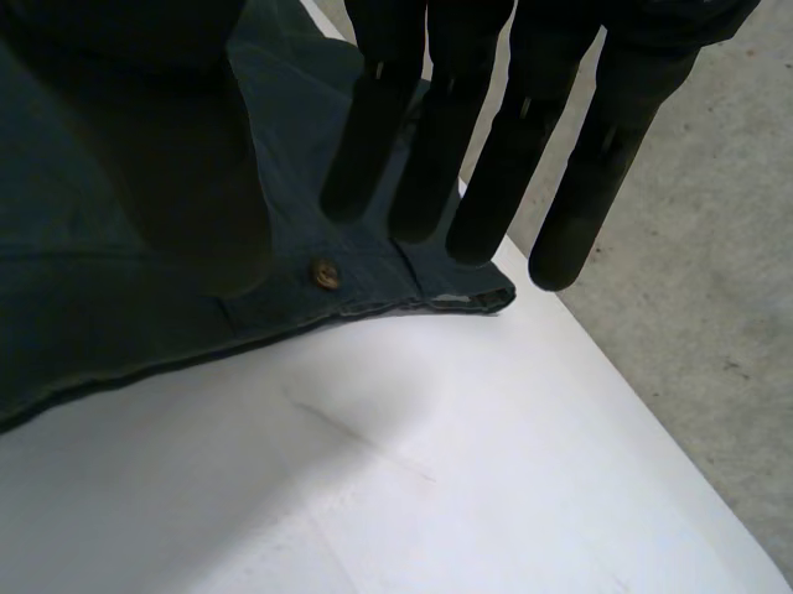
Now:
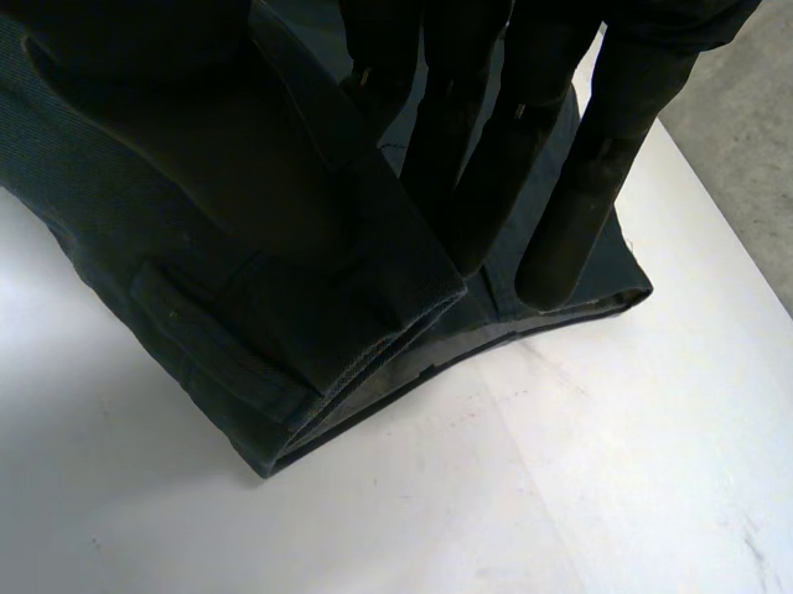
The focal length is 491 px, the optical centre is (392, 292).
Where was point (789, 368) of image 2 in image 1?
[616, 405]
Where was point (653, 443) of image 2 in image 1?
[512, 520]
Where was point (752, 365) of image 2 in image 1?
[587, 409]
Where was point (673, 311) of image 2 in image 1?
[508, 366]
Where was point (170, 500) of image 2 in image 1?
out of view
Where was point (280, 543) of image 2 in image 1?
out of view
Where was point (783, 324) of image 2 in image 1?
[602, 365]
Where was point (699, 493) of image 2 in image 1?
[567, 566]
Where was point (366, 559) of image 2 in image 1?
out of view
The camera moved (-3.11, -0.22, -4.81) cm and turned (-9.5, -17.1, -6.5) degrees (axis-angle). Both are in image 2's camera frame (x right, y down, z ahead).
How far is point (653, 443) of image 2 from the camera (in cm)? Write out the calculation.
In image 1: (512, 520)
Lens distortion: small
Corrected for the turn = (512, 520) rotated by (9.5, 17.1, 6.5) degrees = (645, 468)
Parallax in y = 468 - 443 = 25 px
Pixels from centre = 468 - 292 = 176 px
Depth = (focal length * move down - pixels from centre * move ahead) / parallax = (491 * (-0.22) - 176 * (-4.81)) / 25 = (-108.02 - (-846.56)) / 25 = 738.54 / 25 = 29.5 cm
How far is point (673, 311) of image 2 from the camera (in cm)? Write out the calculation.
In image 1: (508, 366)
Lens distortion: small
Corrected for the turn = (508, 366) rotated by (9.5, 17.1, 6.5) degrees = (671, 311)
Parallax in x = 671 - 673 = -2 px, too small to triangulate
Depth by eye ≈ 39.3 cm
